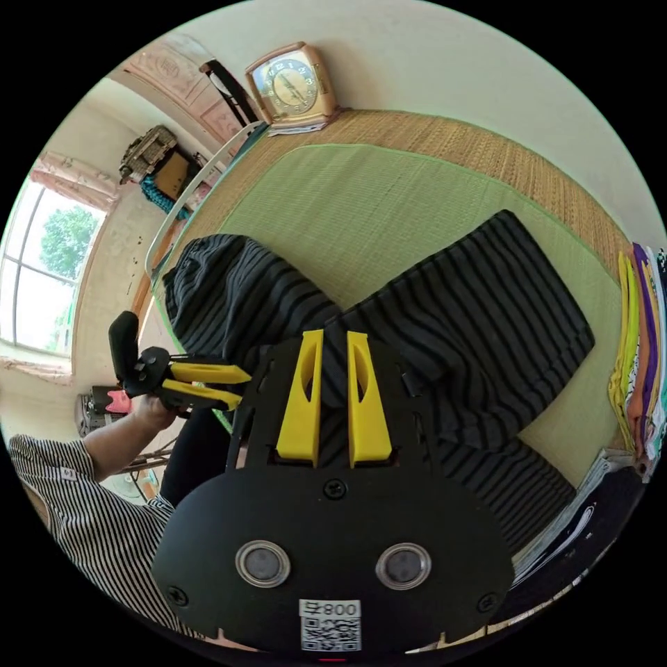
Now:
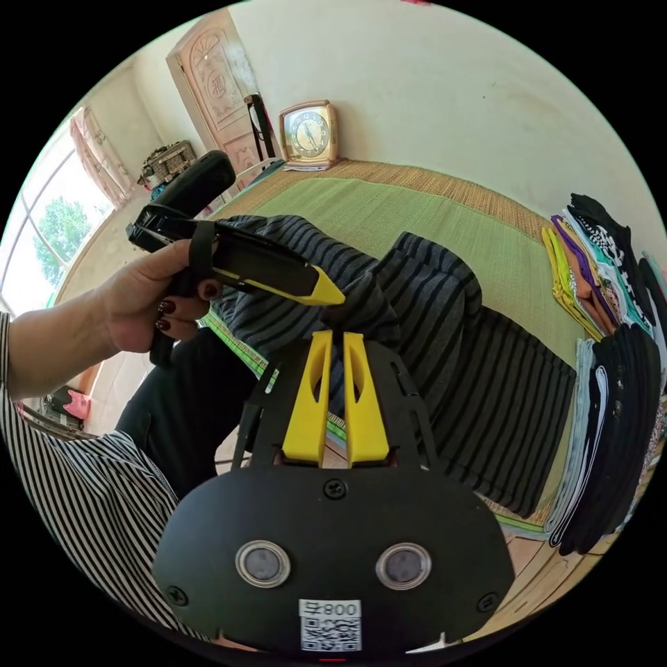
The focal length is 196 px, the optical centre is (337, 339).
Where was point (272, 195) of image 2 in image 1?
[254, 181]
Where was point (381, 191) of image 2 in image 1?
[406, 169]
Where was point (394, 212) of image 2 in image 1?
[428, 222]
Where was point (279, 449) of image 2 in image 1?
on the gripper
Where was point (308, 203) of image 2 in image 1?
[298, 199]
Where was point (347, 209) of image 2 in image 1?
[352, 213]
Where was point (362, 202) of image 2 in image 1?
[376, 196]
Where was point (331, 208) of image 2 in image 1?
[329, 209]
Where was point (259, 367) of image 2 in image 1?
hidden
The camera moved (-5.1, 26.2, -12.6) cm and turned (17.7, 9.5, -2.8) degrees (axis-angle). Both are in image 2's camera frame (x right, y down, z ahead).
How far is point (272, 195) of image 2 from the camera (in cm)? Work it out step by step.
Match in image 1: (254, 181)
Lens distortion: too large to triangulate
Depth by eye ≈ 68.8 cm
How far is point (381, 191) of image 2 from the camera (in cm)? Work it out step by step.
Match in image 1: (406, 169)
Lens distortion: too large to triangulate
Depth by eye ≈ 54.0 cm
